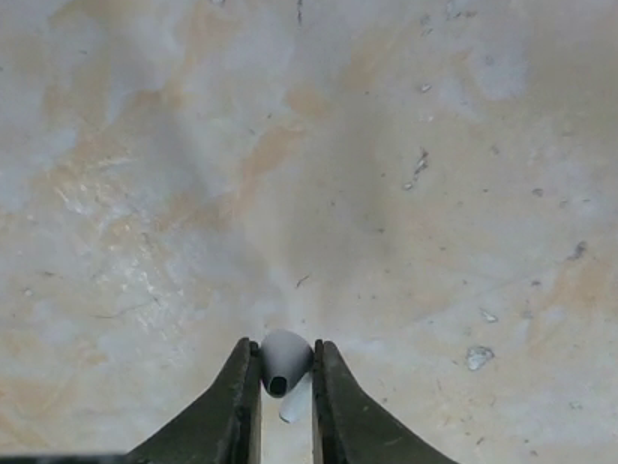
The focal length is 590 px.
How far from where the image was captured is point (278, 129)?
15.9 cm

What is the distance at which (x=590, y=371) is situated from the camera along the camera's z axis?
0.612 ft

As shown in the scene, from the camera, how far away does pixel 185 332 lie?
180 millimetres

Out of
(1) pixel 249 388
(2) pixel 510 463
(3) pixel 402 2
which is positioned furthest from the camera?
(2) pixel 510 463

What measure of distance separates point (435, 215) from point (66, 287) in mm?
112

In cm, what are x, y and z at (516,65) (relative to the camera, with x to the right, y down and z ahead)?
(5.2, -4.2, 15.4)

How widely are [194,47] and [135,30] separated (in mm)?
15

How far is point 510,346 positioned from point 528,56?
0.280ft

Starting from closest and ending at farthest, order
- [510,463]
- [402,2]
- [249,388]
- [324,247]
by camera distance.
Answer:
[249,388] → [402,2] → [324,247] → [510,463]

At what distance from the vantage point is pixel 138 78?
15.4 centimetres

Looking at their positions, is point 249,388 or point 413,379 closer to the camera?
point 249,388

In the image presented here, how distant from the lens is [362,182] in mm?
164

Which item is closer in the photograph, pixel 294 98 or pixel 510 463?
pixel 294 98

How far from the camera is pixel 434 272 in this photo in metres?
0.174

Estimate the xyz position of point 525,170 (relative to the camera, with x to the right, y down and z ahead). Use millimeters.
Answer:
(59, -16, 163)

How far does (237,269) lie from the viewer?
17.3 centimetres

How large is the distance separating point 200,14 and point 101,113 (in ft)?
0.121

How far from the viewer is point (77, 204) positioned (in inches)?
6.51

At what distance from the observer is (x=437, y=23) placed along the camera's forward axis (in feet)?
0.492

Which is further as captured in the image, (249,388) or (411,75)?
(411,75)

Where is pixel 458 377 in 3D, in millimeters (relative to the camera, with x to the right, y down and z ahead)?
(48, 47, 187)

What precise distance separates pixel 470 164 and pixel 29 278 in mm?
133

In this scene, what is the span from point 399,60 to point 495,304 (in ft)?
0.252
